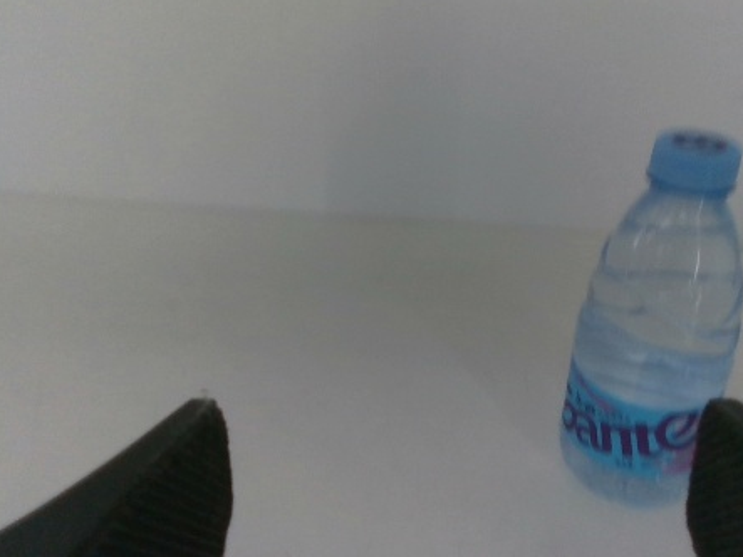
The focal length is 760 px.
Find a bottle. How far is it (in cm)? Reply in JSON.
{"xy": [661, 307], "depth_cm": 30.4}
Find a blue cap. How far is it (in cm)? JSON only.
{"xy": [695, 161], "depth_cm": 27.9}
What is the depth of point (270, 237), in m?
0.561
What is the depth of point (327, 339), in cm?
44.7
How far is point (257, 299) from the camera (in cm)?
48.4
